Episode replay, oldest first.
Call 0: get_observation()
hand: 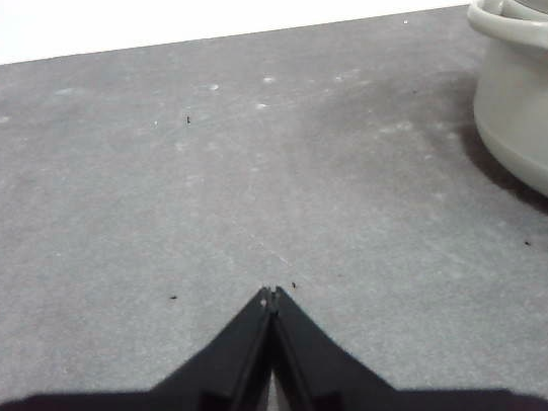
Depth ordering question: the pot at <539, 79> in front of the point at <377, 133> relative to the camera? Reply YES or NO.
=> YES
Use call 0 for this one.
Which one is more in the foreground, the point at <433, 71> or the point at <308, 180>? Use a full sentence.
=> When the point at <433, 71> and the point at <308, 180> are compared by distance to the camera, the closer is the point at <308, 180>.
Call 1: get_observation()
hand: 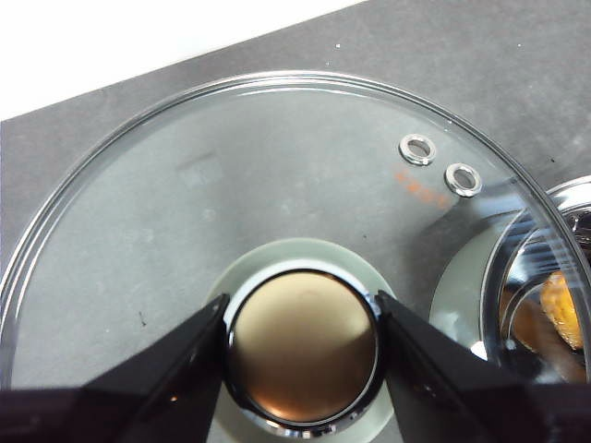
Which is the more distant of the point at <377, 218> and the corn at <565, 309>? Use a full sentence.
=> When the point at <377, 218> and the corn at <565, 309> are compared by camera distance, the farther is the point at <377, 218>.
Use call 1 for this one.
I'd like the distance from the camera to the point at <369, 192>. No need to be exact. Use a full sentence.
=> The camera is separated from the point at <369, 192> by 18 inches.
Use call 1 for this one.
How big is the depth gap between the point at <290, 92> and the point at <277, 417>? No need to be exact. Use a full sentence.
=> From the viewpoint, the point at <290, 92> is farther than the point at <277, 417> by approximately 4 inches.
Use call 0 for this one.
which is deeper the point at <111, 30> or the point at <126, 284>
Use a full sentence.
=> Checking the point at <111, 30> against the point at <126, 284>, the farther from the camera turns out to be the point at <111, 30>.
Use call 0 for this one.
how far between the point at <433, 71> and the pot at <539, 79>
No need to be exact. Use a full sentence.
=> Taking depth into account, the point at <433, 71> and the pot at <539, 79> are 10 inches apart.
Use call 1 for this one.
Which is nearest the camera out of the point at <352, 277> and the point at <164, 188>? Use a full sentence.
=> In the depth comparison of the point at <352, 277> and the point at <164, 188>, the closer one is the point at <352, 277>.
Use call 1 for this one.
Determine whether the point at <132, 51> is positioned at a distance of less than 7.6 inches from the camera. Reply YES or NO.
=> NO
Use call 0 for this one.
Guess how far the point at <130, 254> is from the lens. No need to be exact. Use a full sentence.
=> The z-distance from the camera to the point at <130, 254> is 12 inches.
